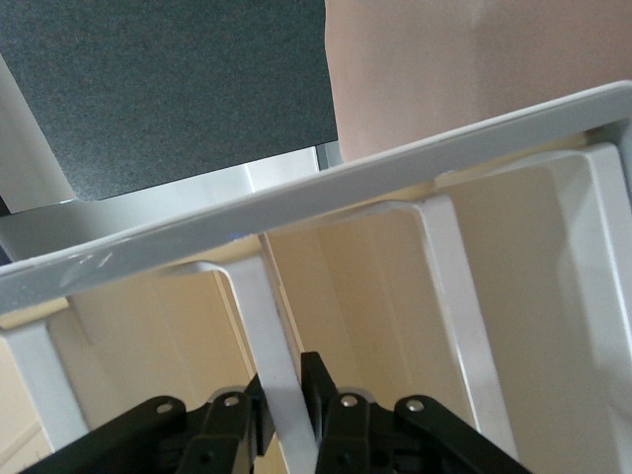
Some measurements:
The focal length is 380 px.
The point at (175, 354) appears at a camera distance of 17.6 cm.
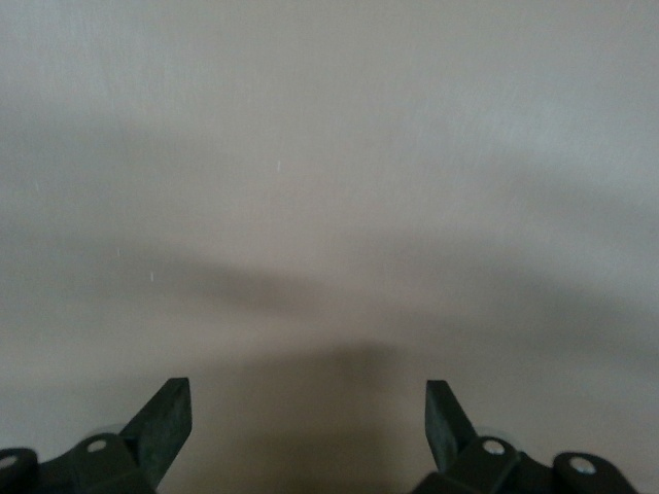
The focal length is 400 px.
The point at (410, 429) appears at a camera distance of 31.2 cm.
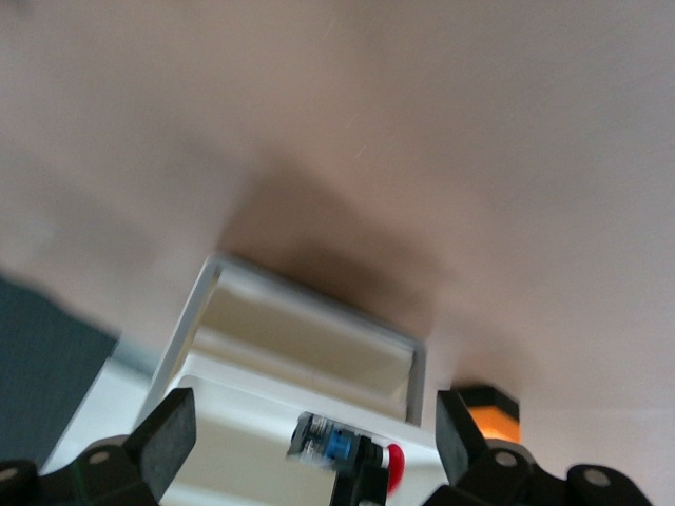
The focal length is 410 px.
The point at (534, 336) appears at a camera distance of 43.8 cm.
